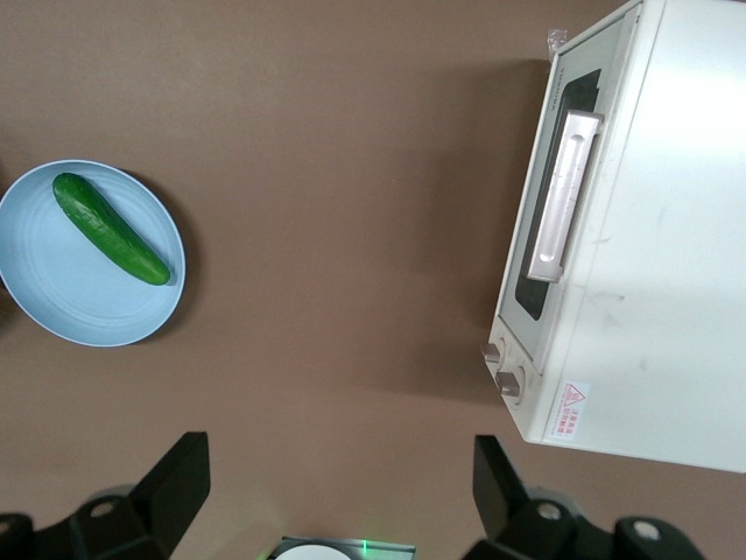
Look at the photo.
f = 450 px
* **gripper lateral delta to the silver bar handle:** 154 mm to the right
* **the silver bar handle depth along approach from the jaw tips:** 212 mm
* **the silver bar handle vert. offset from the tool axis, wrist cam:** 96 mm up
